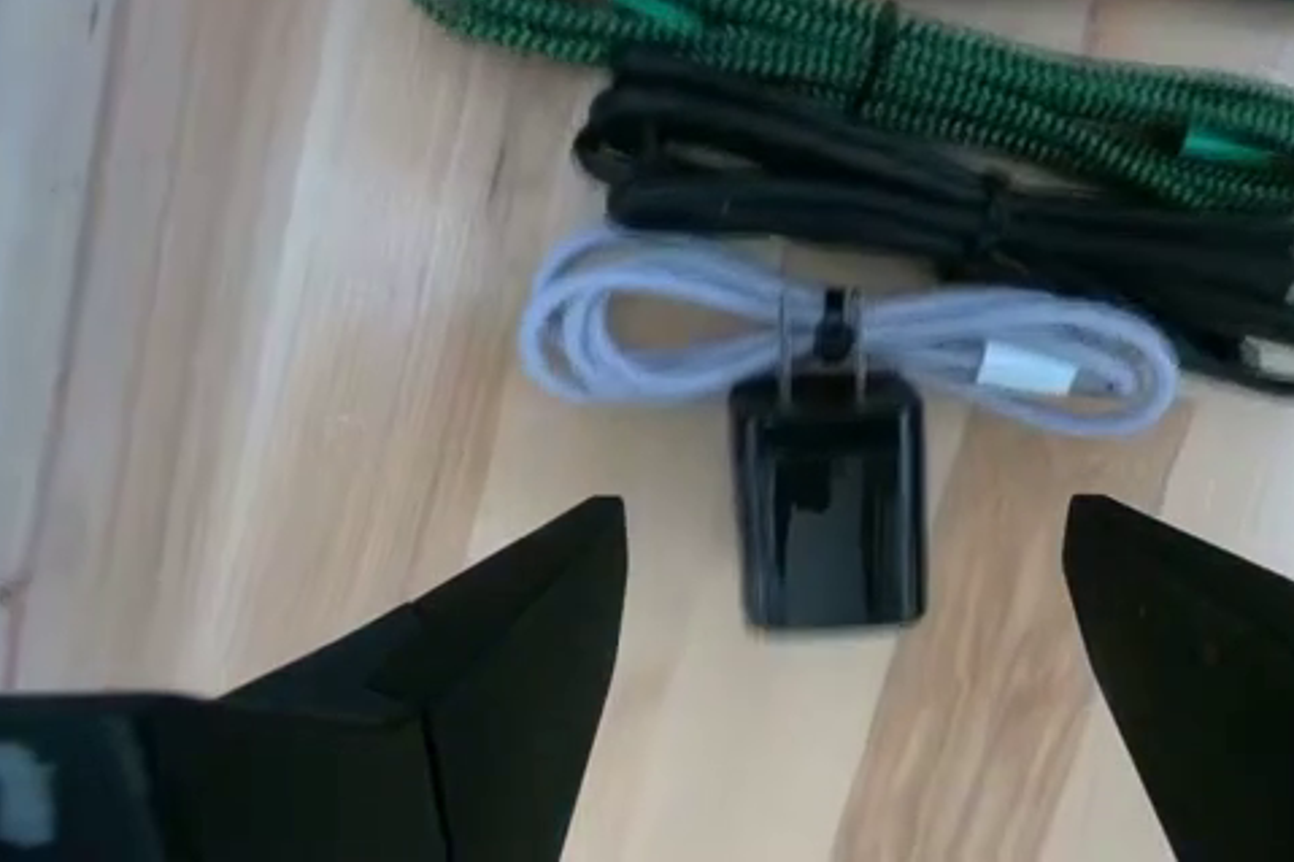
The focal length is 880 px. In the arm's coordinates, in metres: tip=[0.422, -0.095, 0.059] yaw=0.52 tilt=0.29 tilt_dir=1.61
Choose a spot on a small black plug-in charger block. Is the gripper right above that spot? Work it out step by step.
Small black plug-in charger block: at (827, 428)
Where the gripper would land: (813, 485)
Error right in the image ≈ 0.003 m
Error up in the image ≈ 0.009 m
Image right, in the arm's axes = (cos(yaw), sin(yaw)) = (cos(0.52), sin(0.52)) = (0.868, 0.497)
Image up, in the arm's axes = (-sin(yaw), cos(yaw)) = (-0.497, 0.868)
Move = error right * image right + error up * image up = 0.003 * (0.868, 0.497) + 0.009 * (-0.497, 0.868) = (-0.002, 0.009) m
Goal = tip + move = (0.422, -0.095) + (-0.002, 0.009) = (0.420, -0.086) m
Distance to move = sqrt((-0.002)^2 + 0.009^2) = 0.009 m
Lined up (within 0.02 m)? 0.009 < 0.02, so yes
